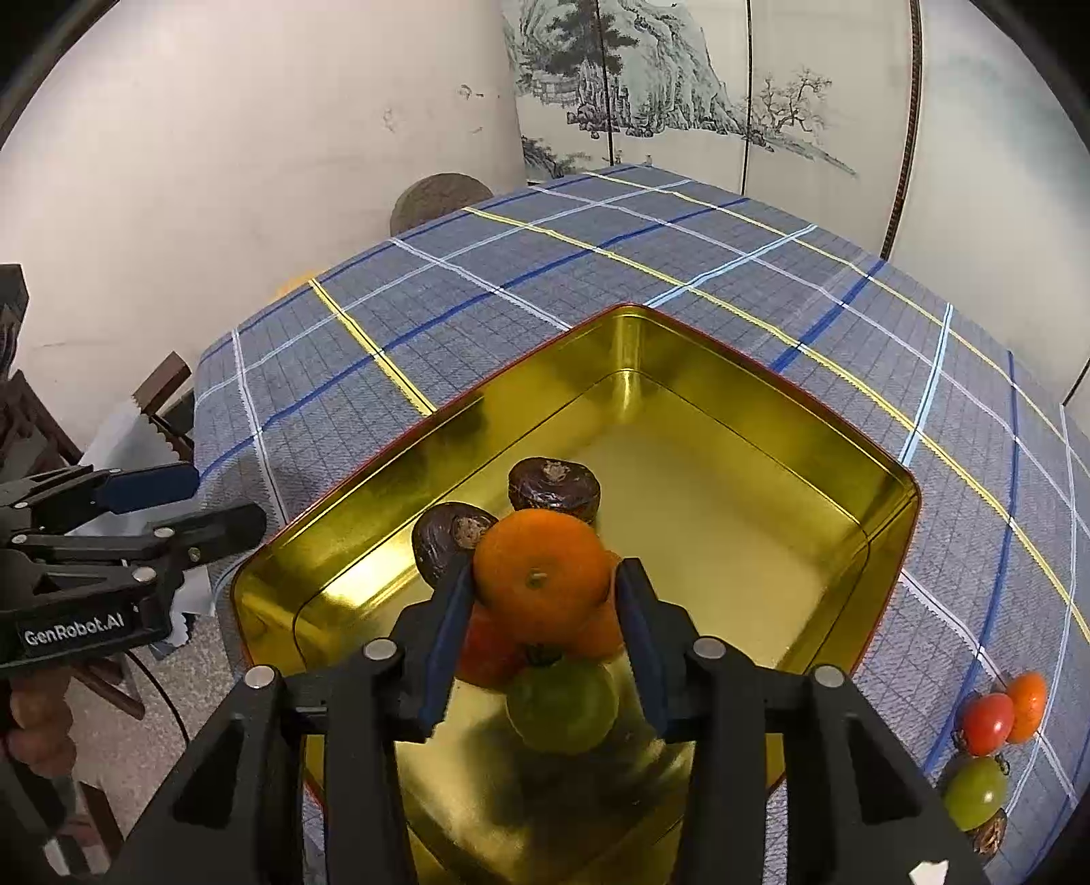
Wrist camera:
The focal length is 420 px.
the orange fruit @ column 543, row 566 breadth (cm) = 3.5
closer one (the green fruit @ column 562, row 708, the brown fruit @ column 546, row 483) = green fruit
